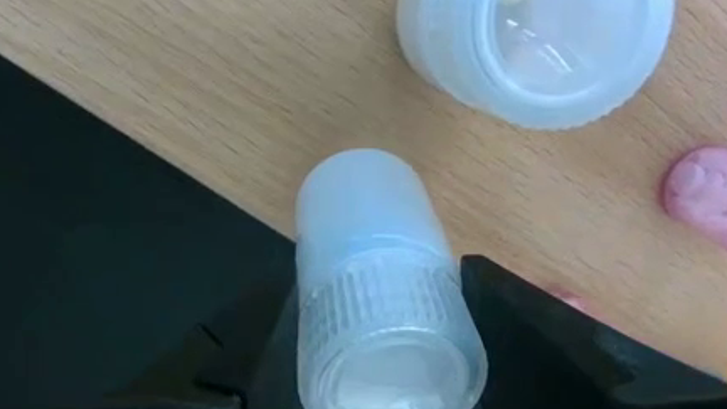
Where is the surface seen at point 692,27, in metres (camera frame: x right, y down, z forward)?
(0.081, -0.044, 0.137)

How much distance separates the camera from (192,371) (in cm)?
6.4

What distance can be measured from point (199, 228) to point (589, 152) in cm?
12.4

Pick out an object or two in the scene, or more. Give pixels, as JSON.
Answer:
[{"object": "clear white-capped bottle", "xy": [379, 297]}]

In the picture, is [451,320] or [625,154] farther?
[625,154]

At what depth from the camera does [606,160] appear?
14.7cm

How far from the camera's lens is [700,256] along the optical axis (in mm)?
157

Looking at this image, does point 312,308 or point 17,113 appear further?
point 17,113

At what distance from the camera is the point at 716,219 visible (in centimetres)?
13.8

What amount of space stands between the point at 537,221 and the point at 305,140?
0.219ft

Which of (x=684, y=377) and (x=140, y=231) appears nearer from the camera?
(x=684, y=377)

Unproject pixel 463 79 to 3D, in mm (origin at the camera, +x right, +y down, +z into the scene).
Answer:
(15, -19, 83)

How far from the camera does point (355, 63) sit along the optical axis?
135mm

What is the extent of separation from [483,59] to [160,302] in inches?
6.26

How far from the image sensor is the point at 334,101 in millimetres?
138

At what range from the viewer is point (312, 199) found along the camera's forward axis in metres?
0.128

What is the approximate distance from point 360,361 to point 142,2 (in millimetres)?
98

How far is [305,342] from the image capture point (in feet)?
0.307
